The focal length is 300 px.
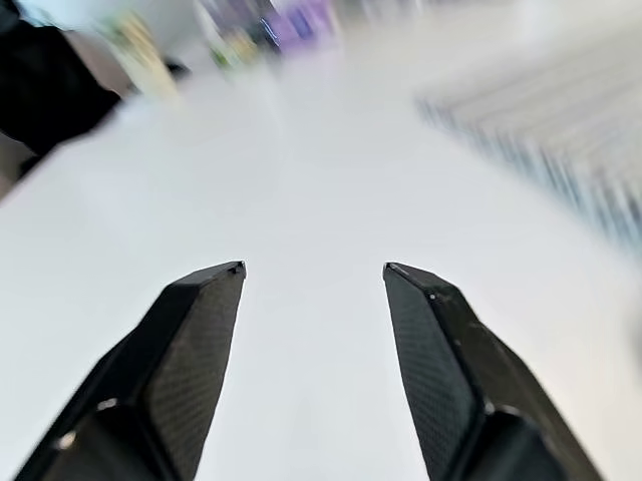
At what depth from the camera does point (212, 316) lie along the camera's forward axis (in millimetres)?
76

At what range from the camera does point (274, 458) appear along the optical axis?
132 mm

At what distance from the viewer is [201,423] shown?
0.225 ft

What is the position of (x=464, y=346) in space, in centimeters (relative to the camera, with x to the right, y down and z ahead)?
(2.7, 1.7, 5.8)

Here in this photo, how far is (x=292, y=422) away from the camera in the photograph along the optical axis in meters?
0.140

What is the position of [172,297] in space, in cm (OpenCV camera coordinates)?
(-3.4, 0.9, 6.9)

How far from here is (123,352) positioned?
5.7cm

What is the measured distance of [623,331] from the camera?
129 mm

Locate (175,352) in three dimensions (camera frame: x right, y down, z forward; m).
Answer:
(-0.028, 0.018, 0.058)

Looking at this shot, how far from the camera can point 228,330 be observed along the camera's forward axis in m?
0.088

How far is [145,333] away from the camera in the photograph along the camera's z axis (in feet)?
0.197

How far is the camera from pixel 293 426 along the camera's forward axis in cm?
13.8
